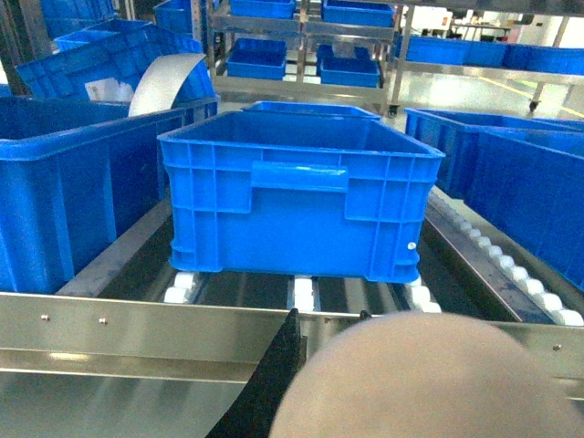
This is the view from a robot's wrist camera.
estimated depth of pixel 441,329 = 7.8 centimeters
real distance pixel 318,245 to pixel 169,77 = 52.7 centimeters
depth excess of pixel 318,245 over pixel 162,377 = 7.5 centimeters
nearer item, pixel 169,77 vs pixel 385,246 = pixel 385,246
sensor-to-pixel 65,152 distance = 36.3 centimeters
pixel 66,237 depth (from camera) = 37.7 centimeters
